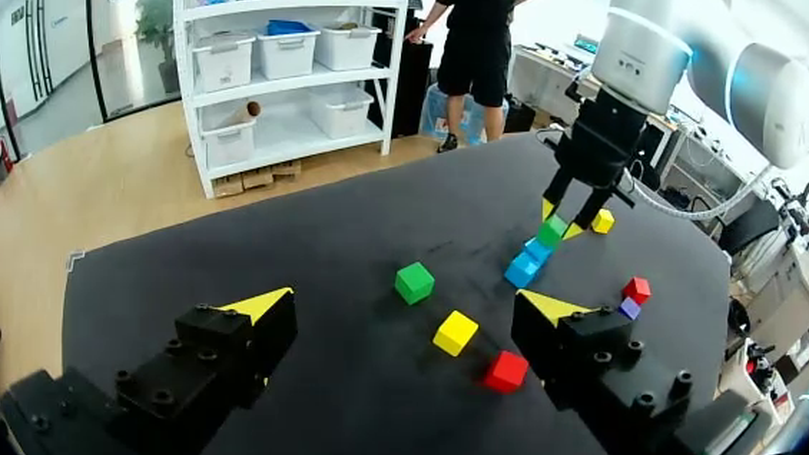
quick one: does the green cube at column 413, row 281 move right or left to get to the small yellow cube at column 604, row 221?
=> Right.
Is the green cube at column 413, row 281 too wide to grasp if the fingers open to 5.4 cm?
=> No.
what move in the camera's directions, left/right, up/down and forward/back, gets the light-blue cube at column 524, row 266 to where the small yellow cube at column 604, row 221 is?
=> Right: 20.0 cm, then up: 3.7 cm, then forward: 9.8 cm.
